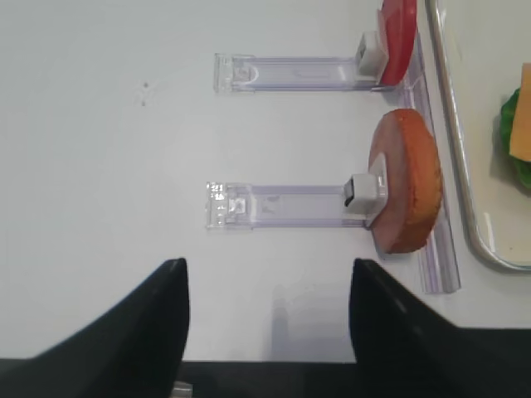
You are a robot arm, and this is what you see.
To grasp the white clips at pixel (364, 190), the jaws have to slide right.
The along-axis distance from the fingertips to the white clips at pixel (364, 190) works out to 15.1 centimeters.
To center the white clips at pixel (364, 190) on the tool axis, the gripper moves 6.7 centimeters right and 3.6 centimeters down.
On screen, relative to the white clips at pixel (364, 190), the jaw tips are lower.
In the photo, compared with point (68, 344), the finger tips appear higher.
